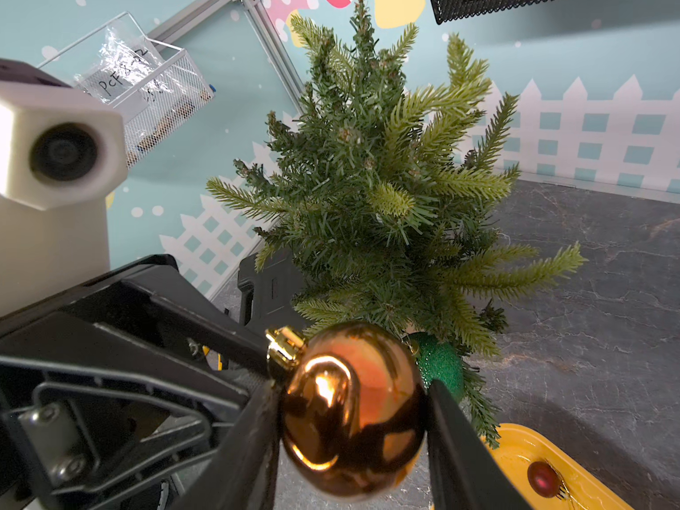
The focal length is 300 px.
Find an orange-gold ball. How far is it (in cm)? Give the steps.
Pixel: (354, 394)
Opposite edges: (281, 410), (422, 412)
Span in pixels = sqrt((422 - 281)^2 + (412 - 410)^2) = 141 px
Actual span ≈ 3.7 cm
Depth = focal length * actual span / span in pixels = 300 * 3.7 / 141 = 7.9 cm
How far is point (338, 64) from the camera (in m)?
0.19
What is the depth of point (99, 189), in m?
0.11
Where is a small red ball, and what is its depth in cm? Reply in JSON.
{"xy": [544, 481], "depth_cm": 30.4}
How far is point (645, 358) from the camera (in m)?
0.35
